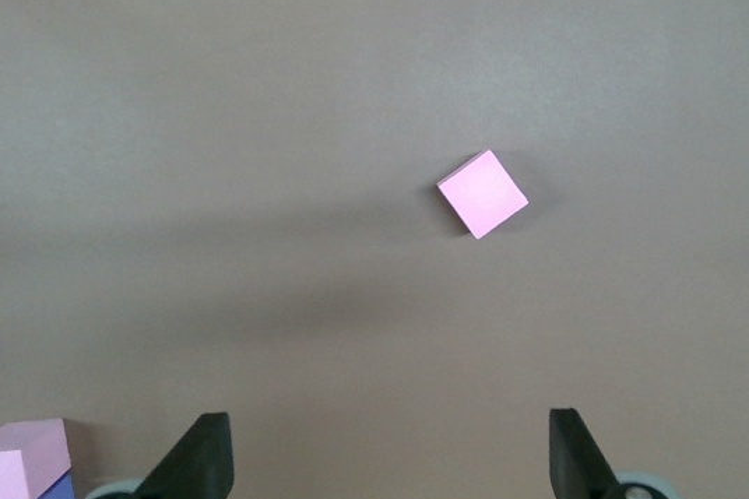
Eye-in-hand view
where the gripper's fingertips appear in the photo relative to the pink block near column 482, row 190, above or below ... below
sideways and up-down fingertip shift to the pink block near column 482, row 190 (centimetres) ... 6.5 to the right, 4.7 up
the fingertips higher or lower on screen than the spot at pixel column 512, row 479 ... higher
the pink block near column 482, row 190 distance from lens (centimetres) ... 50.2
